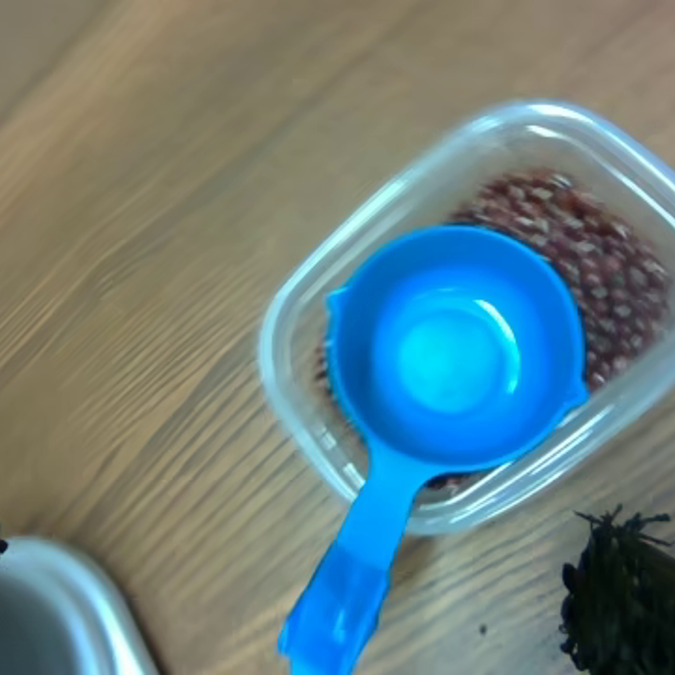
[request] How far to the side of the end effector does the small blue scoop lie?
a. right 6.9 centimeters b. left 6.9 centimeters
[reply] a. right 6.9 centimeters
[request] How far is the small blue scoop beyond where the jaws currently end, along the gripper axis?
a. 15.8 centimeters b. 56.0 centimeters c. 29.7 centimeters
[reply] a. 15.8 centimeters
